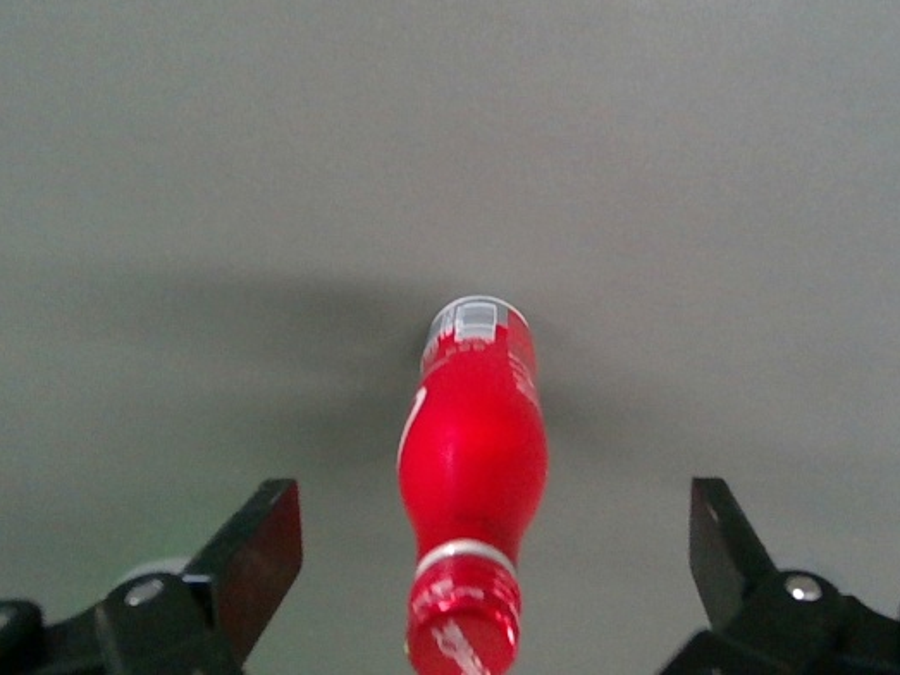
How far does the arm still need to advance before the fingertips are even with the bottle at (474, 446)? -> 4.1 cm
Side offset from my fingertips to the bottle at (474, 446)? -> left by 0.7 cm
